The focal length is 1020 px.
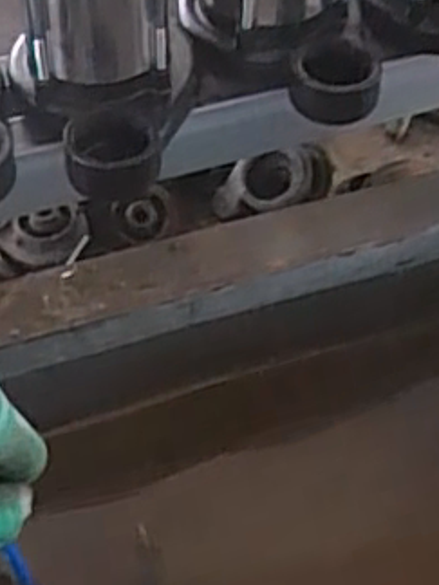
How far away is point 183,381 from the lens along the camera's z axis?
63.3cm

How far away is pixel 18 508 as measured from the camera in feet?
1.492

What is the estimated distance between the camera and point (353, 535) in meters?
0.625

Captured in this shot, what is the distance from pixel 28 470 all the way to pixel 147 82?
0.249 metres

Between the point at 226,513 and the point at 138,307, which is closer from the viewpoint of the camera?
the point at 138,307

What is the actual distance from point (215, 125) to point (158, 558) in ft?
0.887

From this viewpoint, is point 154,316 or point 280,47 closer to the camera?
point 154,316

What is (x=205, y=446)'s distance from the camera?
0.731 metres

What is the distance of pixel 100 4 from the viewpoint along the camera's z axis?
23.36 inches

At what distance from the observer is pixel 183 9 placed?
0.696 m

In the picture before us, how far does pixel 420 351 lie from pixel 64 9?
341 millimetres

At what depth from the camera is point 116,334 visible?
0.578 meters

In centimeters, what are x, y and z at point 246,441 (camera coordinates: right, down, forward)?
(1.9, 10.6, 74.6)

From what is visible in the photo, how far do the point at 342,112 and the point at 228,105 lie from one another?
0.239 feet

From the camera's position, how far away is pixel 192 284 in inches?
22.77

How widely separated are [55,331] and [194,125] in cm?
17.6

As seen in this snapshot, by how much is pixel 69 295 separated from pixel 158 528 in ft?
0.564

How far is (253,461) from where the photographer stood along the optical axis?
70.6cm

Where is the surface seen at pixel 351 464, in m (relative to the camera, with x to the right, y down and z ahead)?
(0.083, 0.108, 0.664)

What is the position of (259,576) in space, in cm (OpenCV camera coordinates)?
(2.2, 16.4, 61.3)
